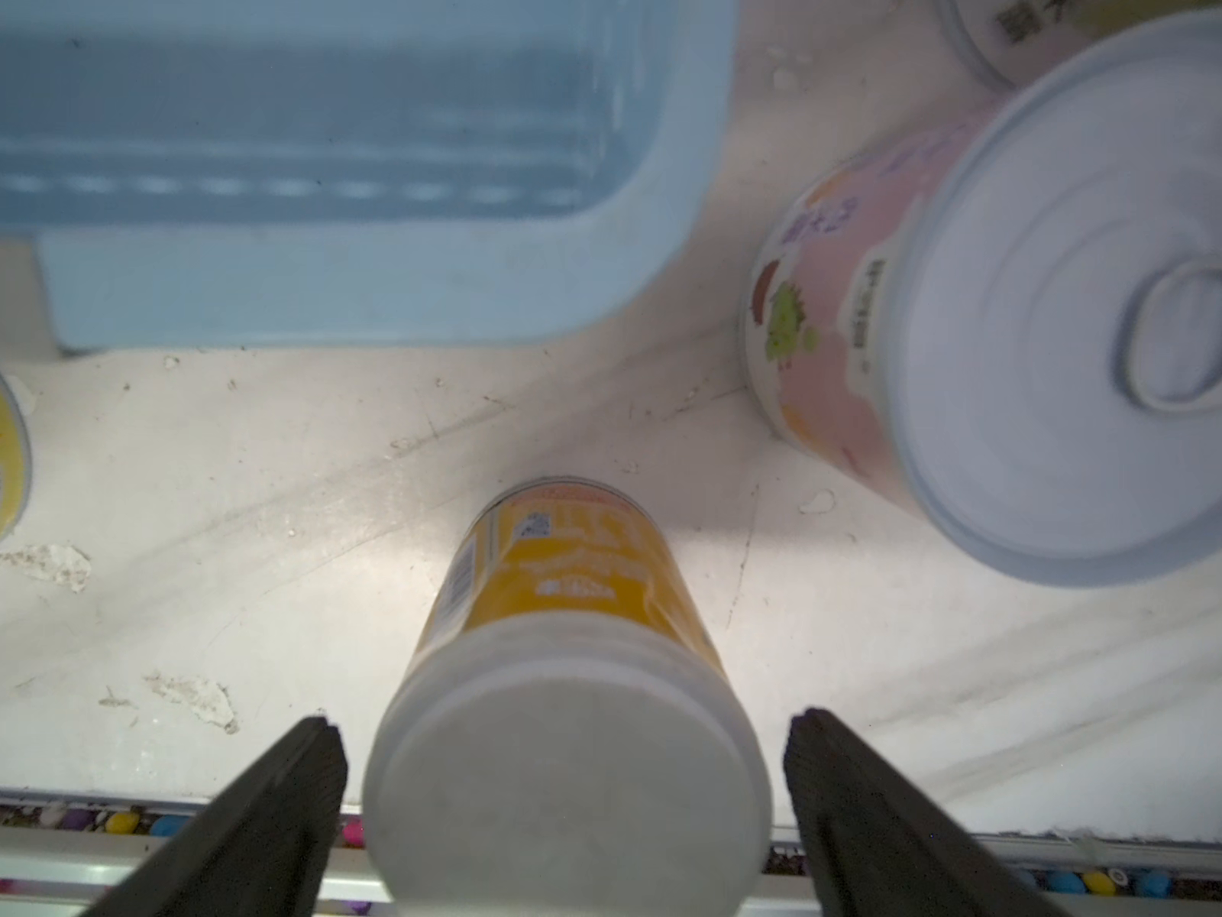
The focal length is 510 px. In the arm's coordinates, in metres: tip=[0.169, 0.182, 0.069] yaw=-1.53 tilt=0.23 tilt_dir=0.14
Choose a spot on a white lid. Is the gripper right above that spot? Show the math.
White lid: at (565, 775)
Going straight down, the gripper lands at: (562, 741)
Error right in the image ≈ 0.000 m
Error up in the image ≈ 0.008 m (measured parallel to the ground, though from here the point appears below the landing spot)
Image right, in the arm's axes = (cos(yaw), sin(yaw)) = (cos(-1.53), sin(-1.53)) = (0.041, -0.999)
Image up, in the arm's axes = (-sin(yaw), cos(yaw)) = (0.999, 0.041)
Move = error right × image right + error up × image up = 0.000 × (0.041, -0.999) + 0.008 × (0.999, 0.041) = (0.008, 0.000) m
New position = tip + move = (0.169, 0.182) + (0.008, 0.000) = (0.177, 0.182) m
Length of the move = √(0.008² + 0.000²) = 0.008 m
Lined up (within 0.02 m)? 0.008 < 0.02, so yes
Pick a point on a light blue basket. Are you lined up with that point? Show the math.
Light blue basket: at (280, 103)
Going straight down, the gripper lands at: (562, 741)
Error right in the image ≈ -0.069 m
Error up in the image ≈ 0.116 m
Image right, in the arm's axes = (cos(yaw), sin(yaw)) = (cos(-1.53), sin(-1.53)) = (0.041, -0.999)
Image up, in the arm's axes = (-sin(yaw), cos(yaw)) = (0.999, 0.041)
Move = error right × image right + error up × image up = -0.069 × (0.041, -0.999) + 0.116 × (0.999, 0.041) = (0.113, 0.074) m
New position = tip + move = (0.169, 0.182) + (0.113, 0.074) = (0.282, 0.256) m
Length of the move = √(0.113² + 0.074²) = 0.135 m
Lined up (within 0.02 m)? 0.135 ≥ 0.02, so no
